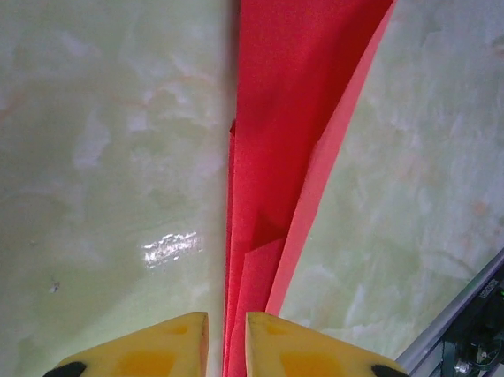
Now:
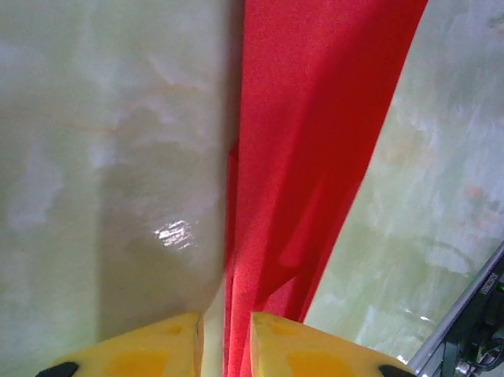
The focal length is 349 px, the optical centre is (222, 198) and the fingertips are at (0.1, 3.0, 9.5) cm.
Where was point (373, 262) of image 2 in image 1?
[360, 245]
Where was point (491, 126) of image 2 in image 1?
[476, 135]
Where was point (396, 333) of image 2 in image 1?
[388, 318]
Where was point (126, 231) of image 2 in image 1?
[151, 181]
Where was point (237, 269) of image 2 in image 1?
[234, 221]
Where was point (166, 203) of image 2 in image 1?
[181, 163]
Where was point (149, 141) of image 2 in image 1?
[170, 115]
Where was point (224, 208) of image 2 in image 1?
[225, 173]
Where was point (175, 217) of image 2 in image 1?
[187, 175]
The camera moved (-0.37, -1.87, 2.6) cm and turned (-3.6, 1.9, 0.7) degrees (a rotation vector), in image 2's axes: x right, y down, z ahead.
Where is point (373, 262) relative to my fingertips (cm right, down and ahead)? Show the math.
In image 1: (360, 245)
Lens distortion: small
Without the rotation = (360, 245) rotated by (3.6, -1.9, -0.7) degrees = (346, 221)
Disparity in y = 221 - 262 = -41 px
Pixels from centre = 221 - 198 = 23 px
Depth = (focal length · move down - pixels from centre · move ahead) / disparity = (349 · (-1.87) - 23 · 2.6) / (-41) = (-652.63 - 59.8) / (-41) = -712.43 / (-41) = 17.4 cm
Right of the camera = (x - centre x) · depth / focal length = (373 - 222) · 17.4 / 349 = 7.5 cm
Down from the camera = (y - centre y) · depth / focal length = (262 - 198) · 17.4 / 349 = 3.2 cm
From the fingertips = (right, down, depth) - fingertips = (7.5, 3.2, 17.4) - (0.1, 3.0, 9.5) = (7.4, 0.2, 7.9) cm
Between the fingers? no
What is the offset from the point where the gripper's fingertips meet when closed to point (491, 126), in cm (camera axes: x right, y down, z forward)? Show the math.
In image 1: (476, 135)
Lens distortion: small
Without the rotation = (476, 135) rotated by (3.6, -1.9, -0.7) degrees = (461, 111)
Disparity in x = 461 - 491 = -30 px
Pixels from centre = 461 - 222 = 239 px
Depth = (focal length · move right - pixels from centre · move ahead) / disparity = (349 · (-0.37) - 239 · 2.6) / (-30) = (-129.13 - 621.4) / (-30) = -750.53 / (-30) = 25.0 cm
Right of the camera ≈ 19.5 cm
Down from the camera ≈ -5.2 cm
From the fingertips = (right, down, depth) - fingertips = (19.5, -5.2, 25.0) - (0.1, 3.0, 9.5) = (19.4, -8.2, 15.5) cm
Between the fingers? no
